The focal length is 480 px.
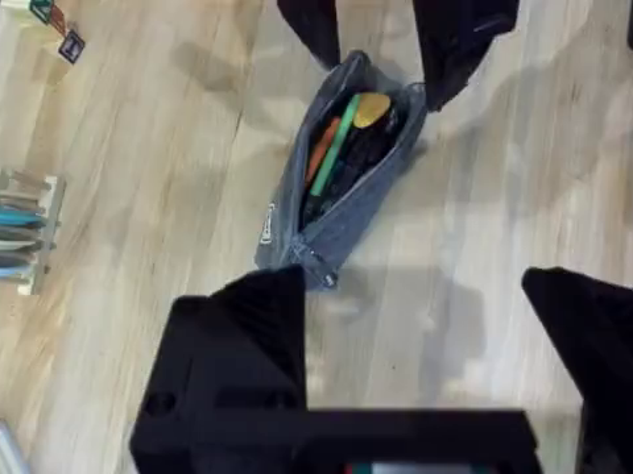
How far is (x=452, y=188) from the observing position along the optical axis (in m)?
0.49

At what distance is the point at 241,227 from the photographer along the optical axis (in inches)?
19.54

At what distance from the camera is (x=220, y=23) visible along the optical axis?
0.53m

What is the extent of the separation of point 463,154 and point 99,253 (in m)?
0.39

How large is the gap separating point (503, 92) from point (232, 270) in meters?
0.33

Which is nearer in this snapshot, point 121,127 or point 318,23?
point 318,23

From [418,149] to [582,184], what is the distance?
162 millimetres

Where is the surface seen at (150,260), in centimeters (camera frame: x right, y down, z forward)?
(-17.3, 2.4, 49.8)

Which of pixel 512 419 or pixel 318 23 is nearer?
pixel 512 419

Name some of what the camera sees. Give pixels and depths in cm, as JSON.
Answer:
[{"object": "orange pen", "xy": [319, 156], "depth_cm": 46.1}]

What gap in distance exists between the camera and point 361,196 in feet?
1.33

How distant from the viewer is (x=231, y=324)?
14.9cm

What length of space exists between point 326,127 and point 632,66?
0.32 meters

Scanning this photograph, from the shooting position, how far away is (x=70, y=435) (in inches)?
18.73

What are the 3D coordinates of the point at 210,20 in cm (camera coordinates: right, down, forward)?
(-11.8, -24.1, 53.5)

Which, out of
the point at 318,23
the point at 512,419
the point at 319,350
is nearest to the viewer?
the point at 512,419

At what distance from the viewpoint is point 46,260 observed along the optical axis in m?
0.50

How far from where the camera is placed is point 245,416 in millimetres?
112
